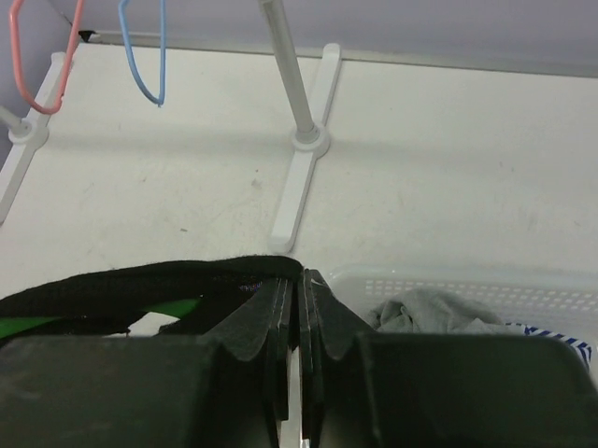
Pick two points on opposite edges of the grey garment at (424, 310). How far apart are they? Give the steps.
Physical size ≈ 12.9 cm
Edge pixels: (371, 310), (492, 311)
Size in pixels = sqrt((492 - 371)^2 + (311 - 310)^2) = 121 px
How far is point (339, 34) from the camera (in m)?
0.631
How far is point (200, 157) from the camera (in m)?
0.605
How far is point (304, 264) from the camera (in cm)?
50.6
